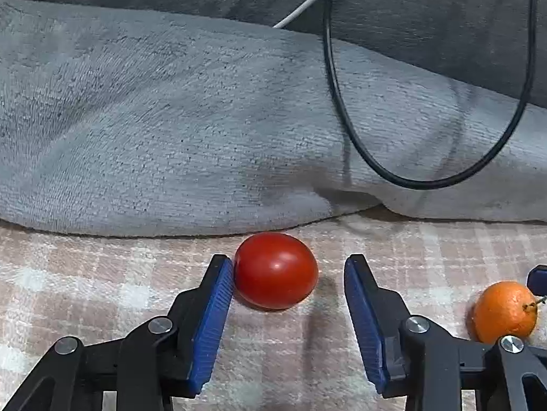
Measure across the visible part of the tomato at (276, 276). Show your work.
Actual span ≈ 3.1 cm
Edges: (275, 231), (277, 310)
Apparent span = √((277 − 275)² + (310 − 231)²) = 79 px
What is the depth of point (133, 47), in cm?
11.6
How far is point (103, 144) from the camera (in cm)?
11.6
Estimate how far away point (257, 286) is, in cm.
11.5
